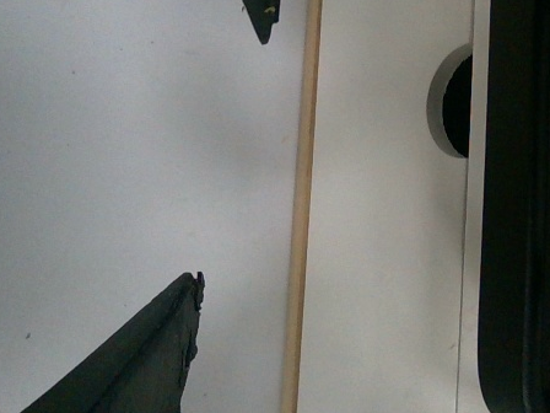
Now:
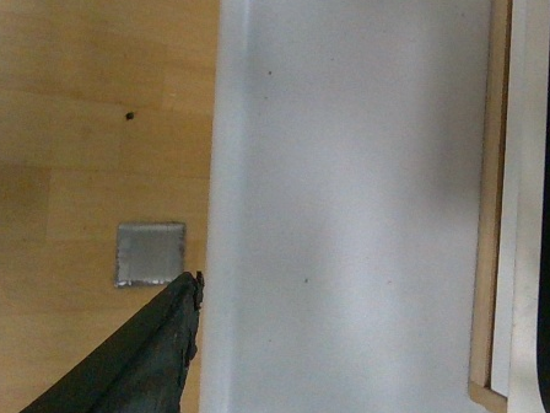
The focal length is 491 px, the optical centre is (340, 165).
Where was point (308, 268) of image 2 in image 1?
[31, 321]
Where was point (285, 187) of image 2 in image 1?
out of view
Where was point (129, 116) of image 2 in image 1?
hidden
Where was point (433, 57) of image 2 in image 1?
[221, 72]
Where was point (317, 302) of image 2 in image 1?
[43, 363]
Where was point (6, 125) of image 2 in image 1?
out of view
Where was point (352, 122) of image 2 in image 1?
[102, 145]
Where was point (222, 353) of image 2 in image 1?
out of view
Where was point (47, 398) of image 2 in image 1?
on the gripper
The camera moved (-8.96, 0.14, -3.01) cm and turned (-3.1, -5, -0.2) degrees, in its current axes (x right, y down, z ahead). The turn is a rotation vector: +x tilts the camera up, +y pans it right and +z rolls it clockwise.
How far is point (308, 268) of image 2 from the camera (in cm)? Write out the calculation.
Same point in image 1: (31, 321)
Lens distortion: small
Without the rotation = (31, 321) rotated by (3.1, 5, 0.2) degrees = (91, 285)
Disparity in x = 91 - 308 = -217 px
Pixels from centre = 91 - 340 = -249 px
Depth = (focal length * move right - pixels from centre * move ahead) / disparity = (491 * (-8.96) - (-249) * (-3.01)) / (-217) = (-4399.36 - 749.49) / (-217) = -5148.85 / (-217) = 23.7 cm
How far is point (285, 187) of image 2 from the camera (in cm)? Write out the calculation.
Same point in image 1: out of view, so can't triangulate
Estimated depth ~ 22.7 cm
